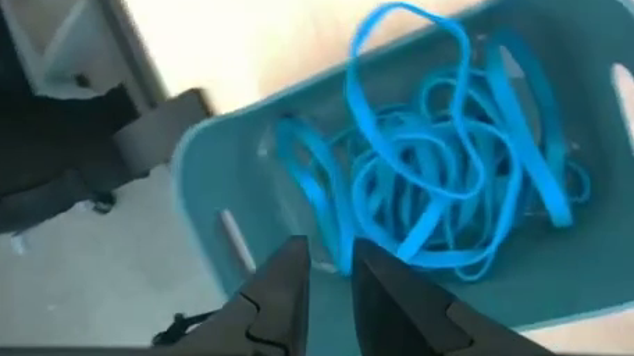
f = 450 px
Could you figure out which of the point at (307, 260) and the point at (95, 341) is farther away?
point at (95, 341)
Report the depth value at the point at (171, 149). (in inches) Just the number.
8.7
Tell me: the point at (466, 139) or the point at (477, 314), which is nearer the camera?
point at (477, 314)
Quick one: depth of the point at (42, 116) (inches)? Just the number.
23.0
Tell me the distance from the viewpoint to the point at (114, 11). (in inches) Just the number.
8.4
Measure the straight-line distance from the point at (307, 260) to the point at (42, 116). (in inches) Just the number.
24.6
